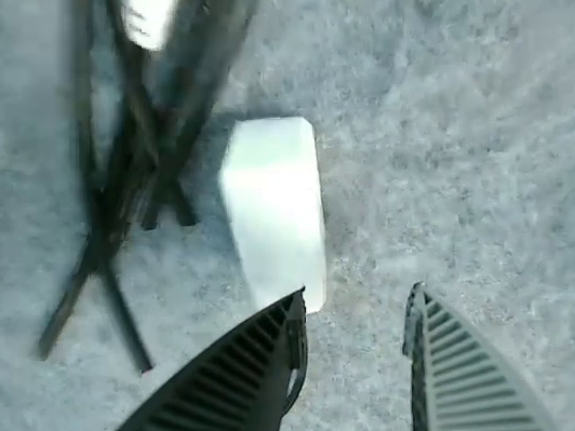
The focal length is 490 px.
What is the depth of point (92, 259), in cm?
18.4
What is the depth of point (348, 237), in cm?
18.3
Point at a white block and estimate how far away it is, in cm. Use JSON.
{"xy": [272, 207], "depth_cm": 15.0}
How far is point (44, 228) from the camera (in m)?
0.18
